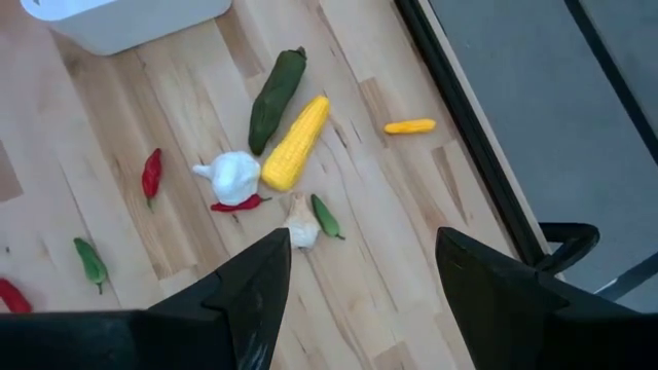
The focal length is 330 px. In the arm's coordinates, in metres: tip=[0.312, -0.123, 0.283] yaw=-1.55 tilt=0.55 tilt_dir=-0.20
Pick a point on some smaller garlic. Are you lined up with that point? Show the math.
Smaller garlic: at (301, 231)
Where the gripper would land: (311, 247)
Error right in the picture ≈ -0.011 m
Error up in the picture ≈ 0.016 m
Picture right, in the arm's axes = (cos(yaw), sin(yaw)) = (cos(-1.55), sin(-1.55)) = (0.021, -1.000)
Picture up, in the arm's axes = (-sin(yaw), cos(yaw)) = (1.000, 0.021)
Move = error right × picture right + error up × picture up = -0.011 × (0.021, -1.000) + 0.016 × (1.000, 0.021) = (0.016, 0.011) m
Goal = tip + move = (0.312, -0.123) + (0.016, 0.011) = (0.328, -0.112) m
Distance to move = √(0.016² + 0.011²) = 0.019 m
Lined up (within 0.02 m)? 0.019 < 0.02, so yes
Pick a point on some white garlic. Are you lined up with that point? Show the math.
White garlic: at (235, 177)
Where the gripper would land: (311, 247)
Error right in the picture ≈ -0.080 m
Error up in the picture ≈ 0.069 m
Picture right, in the arm's axes = (cos(yaw), sin(yaw)) = (cos(-1.55), sin(-1.55)) = (0.021, -1.000)
Picture up, in the arm's axes = (-sin(yaw), cos(yaw)) = (1.000, 0.021)
Move = error right × picture right + error up × picture up = -0.080 × (0.021, -1.000) + 0.069 × (1.000, 0.021) = (0.067, 0.081) m
Goal = tip + move = (0.312, -0.123) + (0.067, 0.081) = (0.379, -0.042) m
Distance to move = √(0.067² + 0.081²) = 0.105 m
Lined up (within 0.02 m)? 0.105 ≥ 0.02, so no
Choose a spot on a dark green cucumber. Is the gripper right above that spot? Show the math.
Dark green cucumber: at (275, 98)
Where the gripper would land: (311, 247)
Error right in the picture ≈ -0.045 m
Error up in the picture ≈ 0.164 m
Picture right, in the arm's axes = (cos(yaw), sin(yaw)) = (cos(-1.55), sin(-1.55)) = (0.021, -1.000)
Picture up, in the arm's axes = (-sin(yaw), cos(yaw)) = (1.000, 0.021)
Move = error right × picture right + error up × picture up = -0.045 × (0.021, -1.000) + 0.164 × (1.000, 0.021) = (0.163, 0.048) m
Goal = tip + move = (0.312, -0.123) + (0.163, 0.048) = (0.475, -0.075) m
Distance to move = √(0.163² + 0.048²) = 0.170 m
Lined up (within 0.02 m)? 0.170 ≥ 0.02, so no
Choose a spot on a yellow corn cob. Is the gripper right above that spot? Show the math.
Yellow corn cob: at (295, 144)
Where the gripper would land: (311, 247)
Error right in the picture ≈ -0.020 m
Error up in the picture ≈ 0.110 m
Picture right, in the arm's axes = (cos(yaw), sin(yaw)) = (cos(-1.55), sin(-1.55)) = (0.021, -1.000)
Picture up, in the arm's axes = (-sin(yaw), cos(yaw)) = (1.000, 0.021)
Move = error right × picture right + error up × picture up = -0.020 × (0.021, -1.000) + 0.110 × (1.000, 0.021) = (0.110, 0.022) m
Goal = tip + move = (0.312, -0.123) + (0.110, 0.022) = (0.422, -0.101) m
Distance to move = √(0.110² + 0.022²) = 0.112 m
Lined up (within 0.02 m)? 0.112 ≥ 0.02, so no
